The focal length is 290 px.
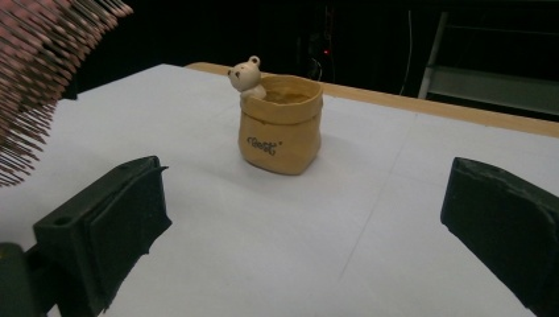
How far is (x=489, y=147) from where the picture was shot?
313 millimetres

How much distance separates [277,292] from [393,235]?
3.89 inches

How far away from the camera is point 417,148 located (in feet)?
1.035

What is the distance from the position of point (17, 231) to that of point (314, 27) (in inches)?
77.83

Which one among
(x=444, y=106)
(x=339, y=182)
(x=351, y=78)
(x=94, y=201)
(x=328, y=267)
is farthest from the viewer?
(x=351, y=78)

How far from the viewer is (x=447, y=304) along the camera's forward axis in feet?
0.571

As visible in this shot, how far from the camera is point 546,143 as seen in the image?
316mm

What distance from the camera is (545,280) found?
2.47 inches

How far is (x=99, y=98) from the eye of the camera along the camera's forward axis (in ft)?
1.502

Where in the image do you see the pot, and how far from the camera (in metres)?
(281, 126), 0.250 metres

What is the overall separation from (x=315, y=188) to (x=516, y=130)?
305 millimetres

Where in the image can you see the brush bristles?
(40,73)

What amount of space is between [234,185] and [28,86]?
6.77 inches

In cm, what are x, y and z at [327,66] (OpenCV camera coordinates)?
(34.3, -64.5, 202.2)

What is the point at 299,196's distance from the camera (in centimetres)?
25.8

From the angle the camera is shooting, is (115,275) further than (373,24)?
No

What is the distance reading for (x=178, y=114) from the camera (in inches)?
15.89

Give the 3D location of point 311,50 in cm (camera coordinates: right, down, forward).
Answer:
(22.3, -73.0, 194.8)

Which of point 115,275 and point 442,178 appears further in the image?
point 442,178
